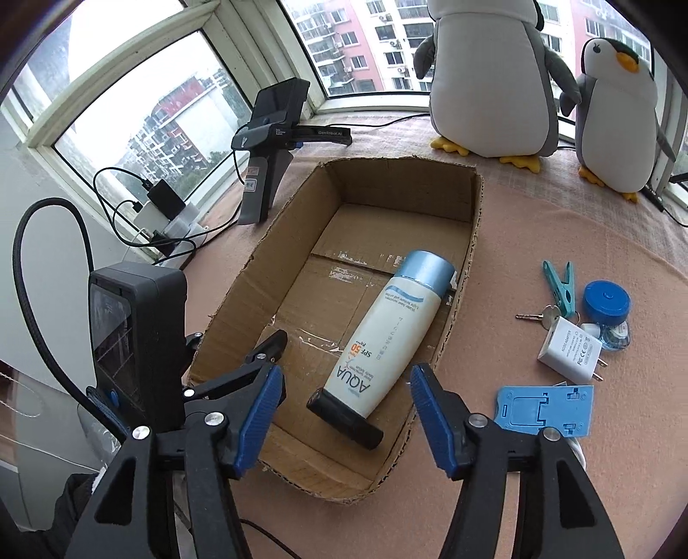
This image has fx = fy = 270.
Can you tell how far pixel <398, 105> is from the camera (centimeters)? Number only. 37.7
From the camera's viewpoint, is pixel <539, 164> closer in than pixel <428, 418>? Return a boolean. false
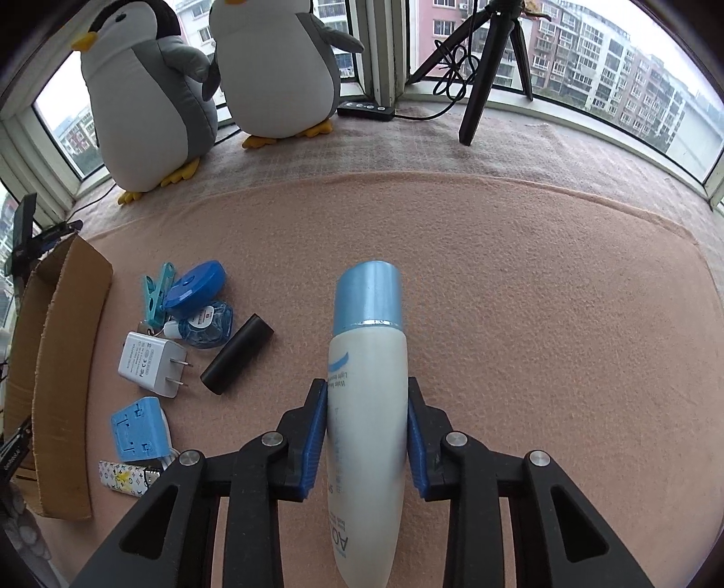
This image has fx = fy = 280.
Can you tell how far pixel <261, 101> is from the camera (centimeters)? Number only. 20.4
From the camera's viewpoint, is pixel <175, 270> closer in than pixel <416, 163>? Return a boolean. true
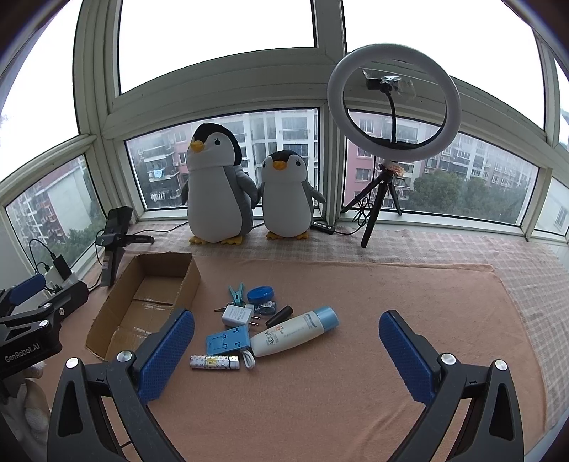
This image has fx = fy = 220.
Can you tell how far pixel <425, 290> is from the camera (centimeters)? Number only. 38.4
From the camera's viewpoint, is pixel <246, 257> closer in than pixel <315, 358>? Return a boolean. false
